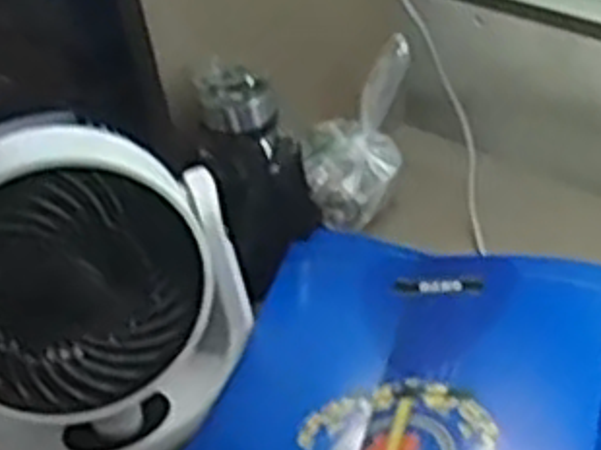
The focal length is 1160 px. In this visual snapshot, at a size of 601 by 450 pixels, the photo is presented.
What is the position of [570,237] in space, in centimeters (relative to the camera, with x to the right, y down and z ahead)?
(27.7, 1.4, 116.6)

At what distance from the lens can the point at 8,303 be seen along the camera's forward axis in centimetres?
87.1

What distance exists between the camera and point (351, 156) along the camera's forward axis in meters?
1.182

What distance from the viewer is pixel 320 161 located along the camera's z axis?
1.194 meters

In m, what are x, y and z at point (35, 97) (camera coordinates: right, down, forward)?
(-0.260, -0.128, 1.194)

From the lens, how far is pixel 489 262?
3.289 feet

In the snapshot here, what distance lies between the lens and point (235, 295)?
99.1 cm

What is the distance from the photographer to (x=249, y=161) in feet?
3.535

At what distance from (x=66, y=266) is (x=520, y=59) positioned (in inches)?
25.69

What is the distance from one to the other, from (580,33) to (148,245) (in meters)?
0.595

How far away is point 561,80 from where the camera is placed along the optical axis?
1.295 metres

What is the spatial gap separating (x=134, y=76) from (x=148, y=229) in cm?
27.7

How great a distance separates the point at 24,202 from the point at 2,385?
0.137 metres

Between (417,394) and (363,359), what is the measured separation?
0.238 feet

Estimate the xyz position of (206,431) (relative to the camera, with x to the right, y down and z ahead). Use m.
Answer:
(-0.072, 0.161, 0.939)

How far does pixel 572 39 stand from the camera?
1.251m

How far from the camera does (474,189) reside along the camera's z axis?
3.934 ft
